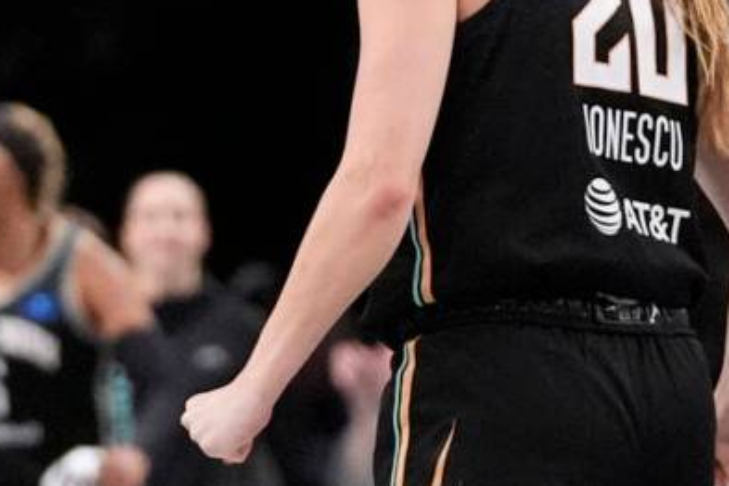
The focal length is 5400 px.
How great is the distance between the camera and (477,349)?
593 cm

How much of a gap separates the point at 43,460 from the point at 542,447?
9.15 m

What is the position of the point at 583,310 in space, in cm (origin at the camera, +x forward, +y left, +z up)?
(599, -24, -7)

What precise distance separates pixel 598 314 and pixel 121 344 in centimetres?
903

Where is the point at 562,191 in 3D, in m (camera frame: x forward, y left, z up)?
(5.96, -0.22, 0.06)

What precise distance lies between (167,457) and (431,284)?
9859mm

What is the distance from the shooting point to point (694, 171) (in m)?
6.44

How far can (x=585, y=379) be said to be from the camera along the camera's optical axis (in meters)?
5.92

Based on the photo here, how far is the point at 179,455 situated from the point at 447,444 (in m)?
10.3

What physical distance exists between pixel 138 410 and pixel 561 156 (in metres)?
9.35

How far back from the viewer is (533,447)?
5835 millimetres

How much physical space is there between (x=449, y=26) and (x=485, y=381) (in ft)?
1.29

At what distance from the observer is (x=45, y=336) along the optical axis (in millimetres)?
14882

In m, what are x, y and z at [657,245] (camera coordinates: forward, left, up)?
(6.11, -0.33, 0.00)

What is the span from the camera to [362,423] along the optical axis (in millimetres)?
18495

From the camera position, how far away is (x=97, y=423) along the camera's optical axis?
1517 cm

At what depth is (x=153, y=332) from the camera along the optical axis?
14899 millimetres

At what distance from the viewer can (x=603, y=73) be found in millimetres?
6058
